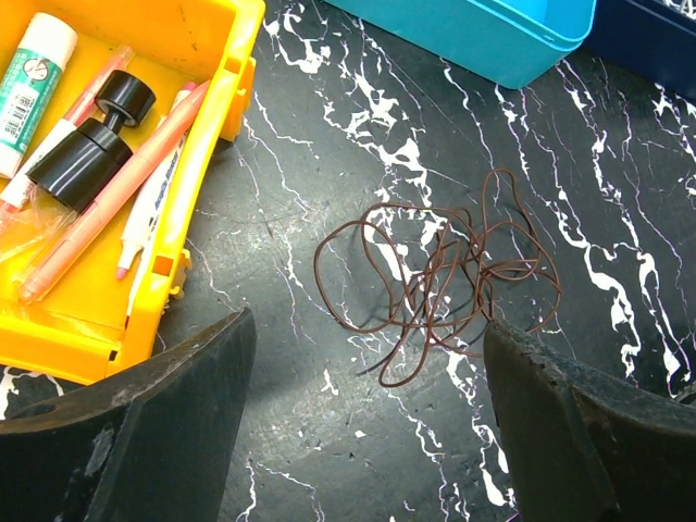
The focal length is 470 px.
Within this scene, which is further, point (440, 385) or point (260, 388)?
point (440, 385)

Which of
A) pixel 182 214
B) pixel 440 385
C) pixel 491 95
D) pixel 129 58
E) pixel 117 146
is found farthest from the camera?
pixel 491 95

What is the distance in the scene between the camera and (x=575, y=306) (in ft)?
1.069

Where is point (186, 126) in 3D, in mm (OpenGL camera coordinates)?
(-82, 69, -245)

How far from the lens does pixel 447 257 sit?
302mm

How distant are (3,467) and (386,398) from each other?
24.2 centimetres

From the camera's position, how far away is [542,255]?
323 millimetres

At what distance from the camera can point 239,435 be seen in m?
0.254

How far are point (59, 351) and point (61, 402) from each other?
5.51 inches

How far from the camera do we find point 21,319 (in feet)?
0.709

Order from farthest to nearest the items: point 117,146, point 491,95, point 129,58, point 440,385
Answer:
point 491,95 → point 440,385 → point 129,58 → point 117,146

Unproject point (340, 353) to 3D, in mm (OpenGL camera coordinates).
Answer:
(-4, -54, -275)

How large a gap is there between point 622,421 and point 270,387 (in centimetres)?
21.9

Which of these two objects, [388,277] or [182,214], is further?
[388,277]

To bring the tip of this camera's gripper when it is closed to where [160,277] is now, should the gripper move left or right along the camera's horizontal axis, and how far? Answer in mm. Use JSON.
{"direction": "left", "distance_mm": 76}

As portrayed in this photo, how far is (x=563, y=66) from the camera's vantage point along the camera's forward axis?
351mm

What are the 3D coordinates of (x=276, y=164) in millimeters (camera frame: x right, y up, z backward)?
(-41, 56, -279)

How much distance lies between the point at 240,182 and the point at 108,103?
0.074 m

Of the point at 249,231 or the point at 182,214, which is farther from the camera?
the point at 249,231

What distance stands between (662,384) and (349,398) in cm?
24.7

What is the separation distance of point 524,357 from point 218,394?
7.3cm

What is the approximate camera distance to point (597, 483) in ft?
0.231

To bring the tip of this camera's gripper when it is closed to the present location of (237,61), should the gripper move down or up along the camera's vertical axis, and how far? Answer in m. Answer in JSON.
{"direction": "up", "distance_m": 0.103}

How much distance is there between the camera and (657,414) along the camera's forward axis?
67 millimetres

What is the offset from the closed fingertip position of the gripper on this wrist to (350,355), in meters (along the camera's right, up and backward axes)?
(-0.004, -0.036, -0.127)

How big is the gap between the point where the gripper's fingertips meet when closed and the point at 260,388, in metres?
0.133

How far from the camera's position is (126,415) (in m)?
0.074
